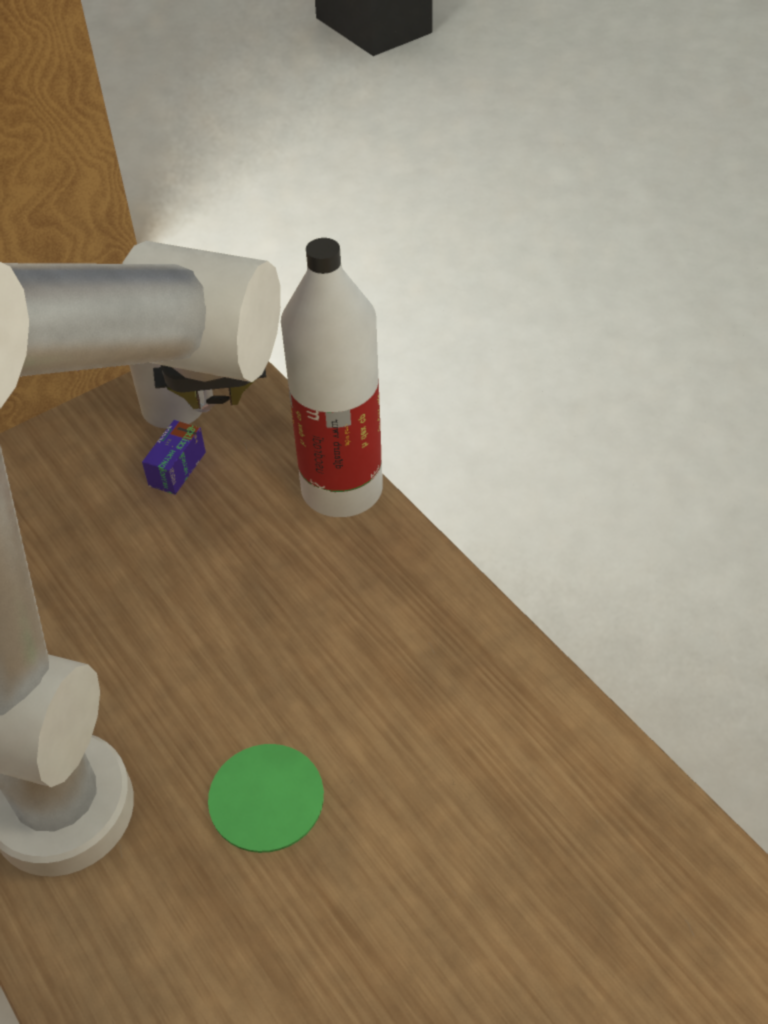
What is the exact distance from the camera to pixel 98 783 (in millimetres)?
965

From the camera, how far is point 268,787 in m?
0.99

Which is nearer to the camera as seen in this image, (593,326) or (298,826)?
(298,826)

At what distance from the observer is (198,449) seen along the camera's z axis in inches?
48.76

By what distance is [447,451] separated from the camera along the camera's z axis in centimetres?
211.8

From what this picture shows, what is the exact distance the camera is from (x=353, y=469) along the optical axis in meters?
1.14

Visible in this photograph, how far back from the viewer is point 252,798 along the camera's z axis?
0.99 m

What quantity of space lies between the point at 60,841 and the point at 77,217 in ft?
2.90

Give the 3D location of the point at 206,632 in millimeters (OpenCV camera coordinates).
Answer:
(-172, 117, 1104)

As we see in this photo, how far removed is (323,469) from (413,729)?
0.911 feet

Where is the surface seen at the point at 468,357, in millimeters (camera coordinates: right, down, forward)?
(170, -310, 2283)

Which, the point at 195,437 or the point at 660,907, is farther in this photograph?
the point at 195,437

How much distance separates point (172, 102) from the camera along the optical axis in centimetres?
293.5

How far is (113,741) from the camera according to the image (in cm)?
103.0

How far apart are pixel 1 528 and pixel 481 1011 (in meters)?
0.51

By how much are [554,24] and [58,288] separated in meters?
2.81

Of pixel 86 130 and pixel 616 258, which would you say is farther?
pixel 616 258

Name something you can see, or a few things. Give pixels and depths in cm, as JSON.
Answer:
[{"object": "coaster", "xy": [266, 798], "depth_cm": 98.6}]
